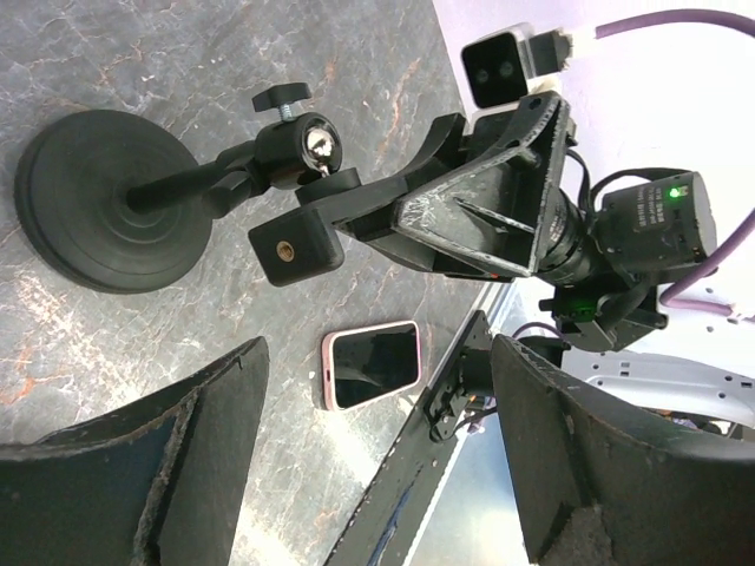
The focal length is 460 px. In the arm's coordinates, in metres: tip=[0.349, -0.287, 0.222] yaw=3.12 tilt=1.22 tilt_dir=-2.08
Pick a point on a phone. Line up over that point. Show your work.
Phone: at (373, 362)
Where the gripper would land: (107, 338)
Gap right in the image: about 0.252 m
Gap up in the image: about -0.027 m
Image right, in the arm's axes = (cos(yaw), sin(yaw)) = (cos(3.12), sin(3.12)) = (-1.000, 0.022)
Image up, in the arm's axes = (-sin(yaw), cos(yaw)) = (-0.022, -1.000)
Move = gap right * image right + gap up * image up = 0.252 * (-1.000, 0.022) + (-0.027) * (-0.022, -1.000) = (-0.251, 0.033) m
Target = tip + move = (0.349, -0.287) + (-0.251, 0.033) = (0.098, -0.254) m
Length of the move = sqrt((-0.251)^2 + 0.033^2) = 0.253 m
Lined up before the move (within 0.02 m)? 0.253 >= 0.02, so no
